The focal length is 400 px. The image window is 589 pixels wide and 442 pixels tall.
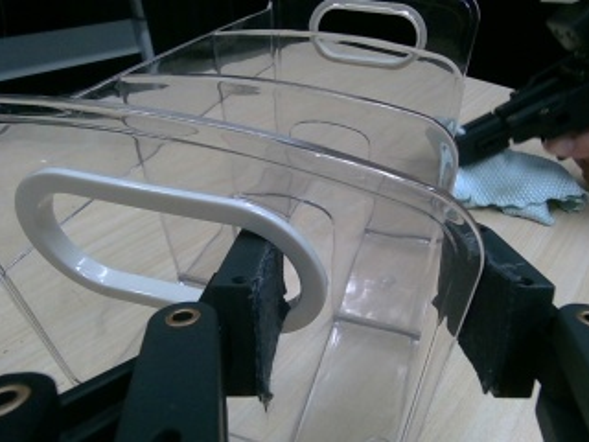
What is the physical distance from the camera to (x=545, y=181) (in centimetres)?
29.0

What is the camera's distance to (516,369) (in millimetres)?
72

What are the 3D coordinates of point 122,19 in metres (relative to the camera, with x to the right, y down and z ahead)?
(-0.791, -0.933, 1.909)

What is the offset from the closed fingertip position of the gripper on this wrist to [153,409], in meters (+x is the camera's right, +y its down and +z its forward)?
(-0.037, 0.016, -0.061)

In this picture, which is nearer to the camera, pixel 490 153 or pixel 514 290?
pixel 514 290

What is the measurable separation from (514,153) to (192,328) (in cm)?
30.9

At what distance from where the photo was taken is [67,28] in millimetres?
1789

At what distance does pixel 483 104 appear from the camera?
458 millimetres

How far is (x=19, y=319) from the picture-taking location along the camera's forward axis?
233 millimetres

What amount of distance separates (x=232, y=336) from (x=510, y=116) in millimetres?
273

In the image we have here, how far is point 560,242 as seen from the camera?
0.27m

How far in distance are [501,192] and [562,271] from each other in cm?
7.3

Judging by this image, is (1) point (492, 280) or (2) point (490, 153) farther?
(2) point (490, 153)

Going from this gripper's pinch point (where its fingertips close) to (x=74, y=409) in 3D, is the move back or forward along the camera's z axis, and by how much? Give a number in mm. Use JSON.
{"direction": "back", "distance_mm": 49}

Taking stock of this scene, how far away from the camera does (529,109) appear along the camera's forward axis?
0.864 ft

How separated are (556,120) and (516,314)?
0.808ft

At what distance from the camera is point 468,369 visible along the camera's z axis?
0.648ft

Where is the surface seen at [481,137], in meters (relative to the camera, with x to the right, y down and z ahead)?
(0.137, -0.062, 0.282)

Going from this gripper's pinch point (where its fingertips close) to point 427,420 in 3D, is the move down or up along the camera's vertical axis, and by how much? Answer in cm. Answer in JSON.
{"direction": "down", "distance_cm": 8.4}

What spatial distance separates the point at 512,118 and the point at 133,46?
81.79 inches

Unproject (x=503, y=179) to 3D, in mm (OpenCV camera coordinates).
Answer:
(159, -32, 292)

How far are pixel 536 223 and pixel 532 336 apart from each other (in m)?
0.26

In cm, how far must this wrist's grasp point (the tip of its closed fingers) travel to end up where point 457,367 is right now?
12.7

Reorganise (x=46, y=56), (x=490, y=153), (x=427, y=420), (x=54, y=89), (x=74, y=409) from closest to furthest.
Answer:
(x=74, y=409), (x=427, y=420), (x=490, y=153), (x=46, y=56), (x=54, y=89)

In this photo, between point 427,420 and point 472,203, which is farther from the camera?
point 472,203

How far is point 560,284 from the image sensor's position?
0.24 metres

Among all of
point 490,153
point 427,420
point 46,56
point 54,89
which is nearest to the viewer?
point 427,420
